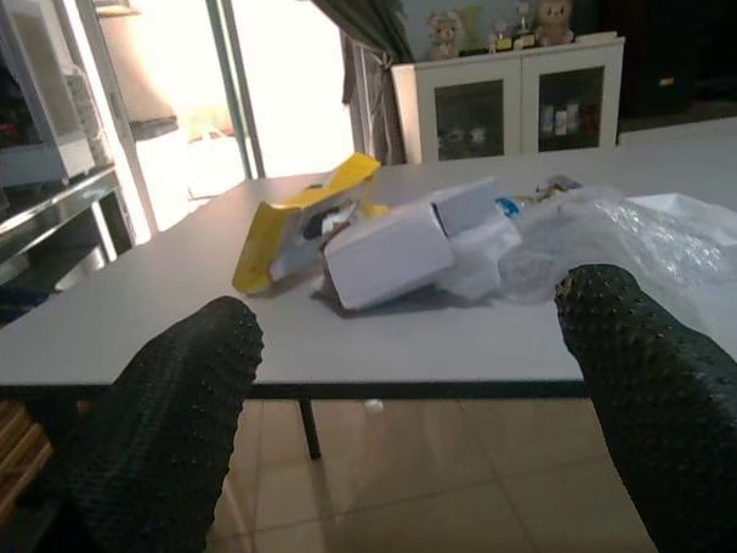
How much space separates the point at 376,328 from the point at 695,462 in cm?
32.3

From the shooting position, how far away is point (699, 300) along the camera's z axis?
36.8 cm

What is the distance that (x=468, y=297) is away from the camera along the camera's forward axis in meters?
0.391

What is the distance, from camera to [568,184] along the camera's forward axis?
52.3cm

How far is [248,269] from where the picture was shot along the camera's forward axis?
45.0 centimetres

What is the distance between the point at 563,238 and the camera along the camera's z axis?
0.369m

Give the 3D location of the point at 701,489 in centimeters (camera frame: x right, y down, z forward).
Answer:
(4.2, 2.7, 6.1)

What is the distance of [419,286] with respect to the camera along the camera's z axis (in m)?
0.393

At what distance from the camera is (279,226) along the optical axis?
43.3 cm

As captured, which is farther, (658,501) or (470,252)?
(470,252)

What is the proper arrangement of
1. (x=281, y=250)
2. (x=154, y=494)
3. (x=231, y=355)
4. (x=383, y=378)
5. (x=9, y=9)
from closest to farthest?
(x=154, y=494) < (x=231, y=355) < (x=383, y=378) < (x=281, y=250) < (x=9, y=9)

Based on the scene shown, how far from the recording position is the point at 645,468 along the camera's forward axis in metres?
0.073

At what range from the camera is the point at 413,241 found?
1.260 ft

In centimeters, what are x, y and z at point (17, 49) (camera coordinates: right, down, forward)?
(-78.4, -50.8, 112.7)

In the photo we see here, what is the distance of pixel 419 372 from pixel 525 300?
12.3 centimetres

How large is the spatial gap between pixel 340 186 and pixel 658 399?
451mm

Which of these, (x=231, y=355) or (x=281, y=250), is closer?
(x=231, y=355)

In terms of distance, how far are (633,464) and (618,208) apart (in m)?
0.313

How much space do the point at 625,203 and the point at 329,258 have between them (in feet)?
0.729

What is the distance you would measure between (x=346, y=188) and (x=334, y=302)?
0.132m

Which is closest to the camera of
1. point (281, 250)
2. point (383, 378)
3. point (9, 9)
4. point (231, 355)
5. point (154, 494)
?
point (154, 494)

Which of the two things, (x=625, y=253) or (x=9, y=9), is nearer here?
(x=625, y=253)

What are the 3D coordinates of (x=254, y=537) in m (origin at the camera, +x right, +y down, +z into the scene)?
(-0.238, 0.545, 1.039)
